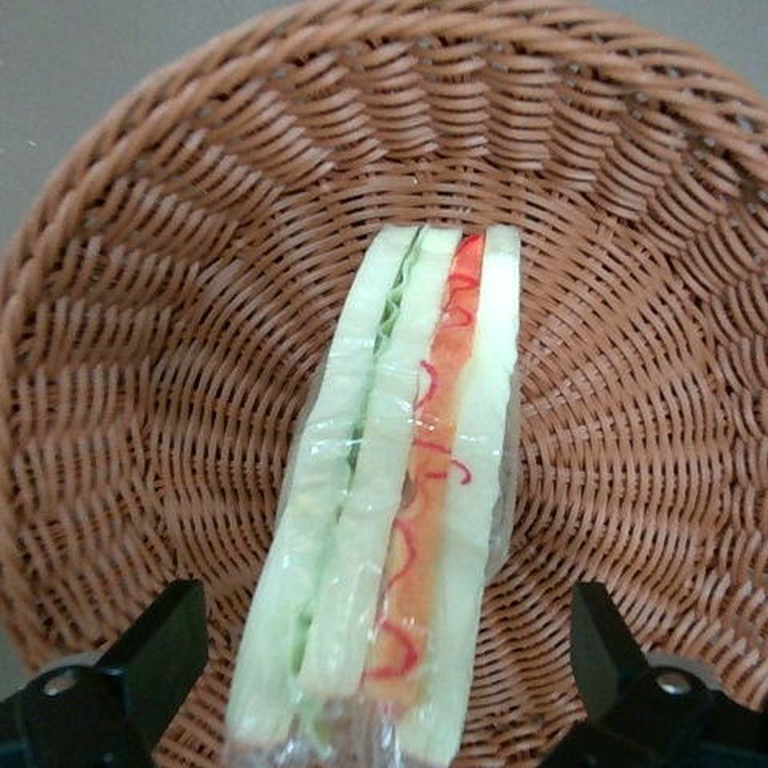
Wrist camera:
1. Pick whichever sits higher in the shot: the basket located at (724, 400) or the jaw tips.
The basket located at (724, 400) is higher in the shot.
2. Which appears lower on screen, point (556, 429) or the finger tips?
The finger tips are lower in the photo.
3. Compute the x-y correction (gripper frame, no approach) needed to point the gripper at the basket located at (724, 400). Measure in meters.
Shift 0.115m right and 0.039m up.
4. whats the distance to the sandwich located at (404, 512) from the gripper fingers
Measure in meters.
My estimate: 0.037m.
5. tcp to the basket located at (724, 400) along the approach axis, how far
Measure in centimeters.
6.6cm more.
